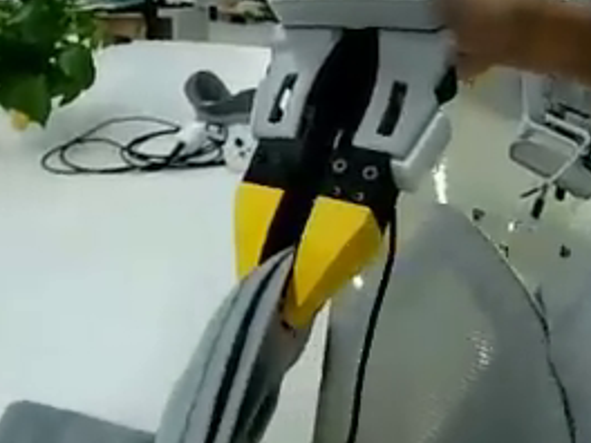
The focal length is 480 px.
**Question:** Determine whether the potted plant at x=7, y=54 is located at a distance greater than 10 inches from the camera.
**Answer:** Yes.

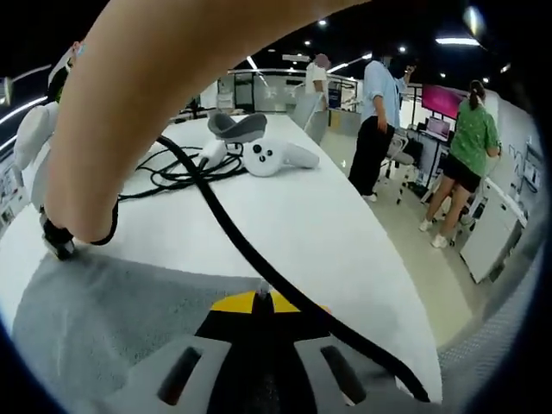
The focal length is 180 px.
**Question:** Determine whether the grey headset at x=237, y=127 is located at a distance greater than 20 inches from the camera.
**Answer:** No.

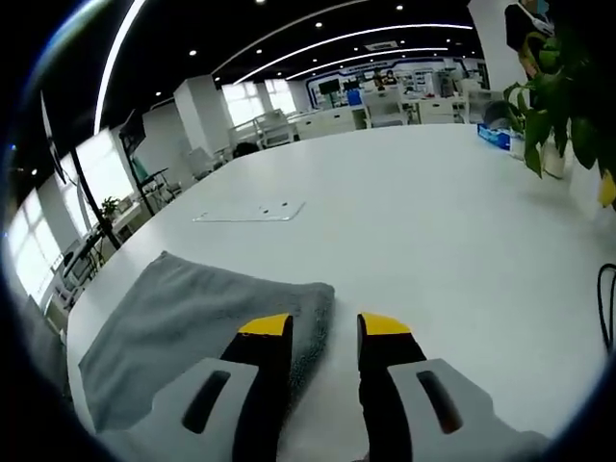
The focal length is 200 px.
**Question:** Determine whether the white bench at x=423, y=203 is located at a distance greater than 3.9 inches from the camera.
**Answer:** Yes.

